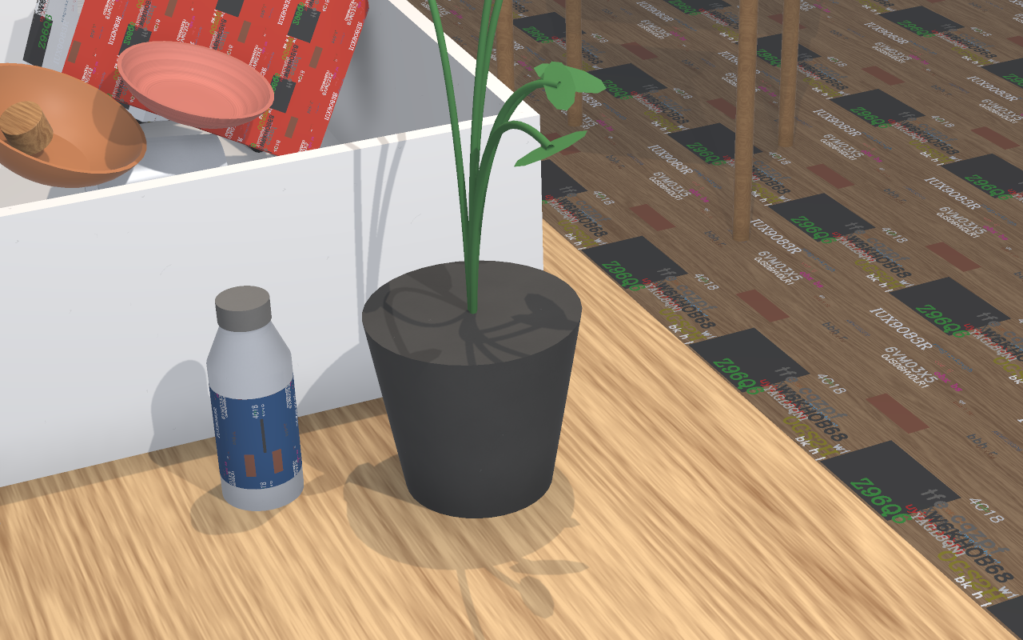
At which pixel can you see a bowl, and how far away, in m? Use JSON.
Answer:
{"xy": [194, 84], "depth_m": 1.352}

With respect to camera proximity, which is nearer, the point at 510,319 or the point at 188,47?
the point at 510,319

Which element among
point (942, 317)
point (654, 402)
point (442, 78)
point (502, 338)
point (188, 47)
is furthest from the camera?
point (942, 317)

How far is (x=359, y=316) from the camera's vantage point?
45.00 inches

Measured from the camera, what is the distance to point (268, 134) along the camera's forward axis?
1.386 m

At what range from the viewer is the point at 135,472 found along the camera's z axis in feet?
3.634

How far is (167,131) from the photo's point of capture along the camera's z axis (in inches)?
61.31

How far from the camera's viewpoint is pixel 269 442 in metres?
1.049

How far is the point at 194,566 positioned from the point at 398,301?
18.4 centimetres

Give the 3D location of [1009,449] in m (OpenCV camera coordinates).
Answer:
(0.633, 0.164, 2.374)

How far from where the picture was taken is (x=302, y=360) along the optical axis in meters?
1.141

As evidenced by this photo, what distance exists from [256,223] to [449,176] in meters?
0.121

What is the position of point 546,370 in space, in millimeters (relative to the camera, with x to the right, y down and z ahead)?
(19, 27, 1009)

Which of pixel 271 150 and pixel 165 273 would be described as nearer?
pixel 165 273

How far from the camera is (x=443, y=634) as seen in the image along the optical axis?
96.4cm

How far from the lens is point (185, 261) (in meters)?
1.081

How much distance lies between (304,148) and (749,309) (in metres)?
1.423

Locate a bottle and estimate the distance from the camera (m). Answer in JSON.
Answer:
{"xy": [253, 404], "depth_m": 1.034}

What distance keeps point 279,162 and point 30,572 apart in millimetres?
269
